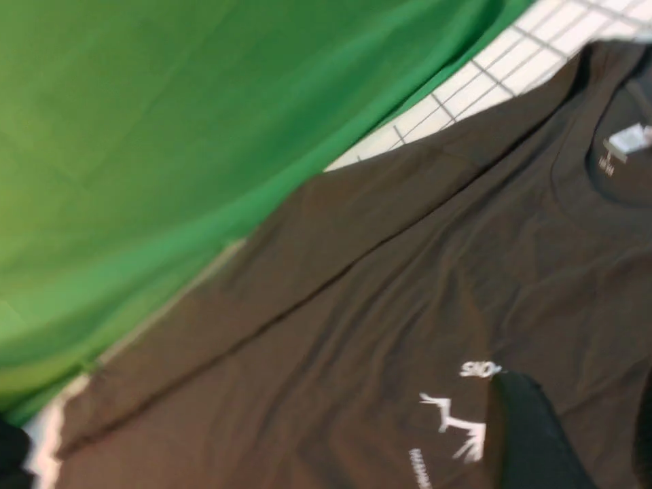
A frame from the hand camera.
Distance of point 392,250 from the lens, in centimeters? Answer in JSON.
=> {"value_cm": 48.5}
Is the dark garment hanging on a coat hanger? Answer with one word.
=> No
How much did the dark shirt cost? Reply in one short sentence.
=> I can't tell the shirt's price from this photo.
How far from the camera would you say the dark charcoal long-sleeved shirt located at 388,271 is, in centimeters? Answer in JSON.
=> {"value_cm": 46.9}
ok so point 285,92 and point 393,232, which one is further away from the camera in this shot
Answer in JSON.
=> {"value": "point 285,92"}
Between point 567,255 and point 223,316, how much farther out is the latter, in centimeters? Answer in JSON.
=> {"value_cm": 29.1}
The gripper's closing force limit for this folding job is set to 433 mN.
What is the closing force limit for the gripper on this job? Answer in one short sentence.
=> The gripper's closing force limit is 433 mN.
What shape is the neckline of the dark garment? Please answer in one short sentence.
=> The neckline is rounded.
